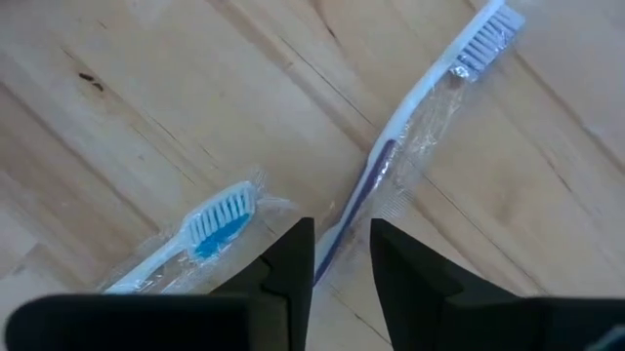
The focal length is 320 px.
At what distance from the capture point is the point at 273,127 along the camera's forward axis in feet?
0.391

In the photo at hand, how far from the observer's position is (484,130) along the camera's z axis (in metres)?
0.121

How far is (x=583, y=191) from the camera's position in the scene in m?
0.124

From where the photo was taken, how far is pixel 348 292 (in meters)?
0.122

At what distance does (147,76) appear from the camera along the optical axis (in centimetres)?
11.7

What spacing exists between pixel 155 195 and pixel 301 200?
5.5 cm

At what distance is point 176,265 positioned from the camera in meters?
0.119

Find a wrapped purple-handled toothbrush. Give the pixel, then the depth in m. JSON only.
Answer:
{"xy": [410, 107], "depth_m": 0.116}

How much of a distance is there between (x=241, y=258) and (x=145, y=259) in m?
0.037

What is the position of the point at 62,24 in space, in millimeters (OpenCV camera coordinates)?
(-93, -56, 116)

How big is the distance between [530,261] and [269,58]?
0.424ft

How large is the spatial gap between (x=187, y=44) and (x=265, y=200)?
6.5cm

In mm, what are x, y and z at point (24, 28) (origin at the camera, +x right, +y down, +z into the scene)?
(-106, -54, 115)

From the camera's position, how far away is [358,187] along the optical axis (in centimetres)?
12.0

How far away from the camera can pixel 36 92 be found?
0.116 m
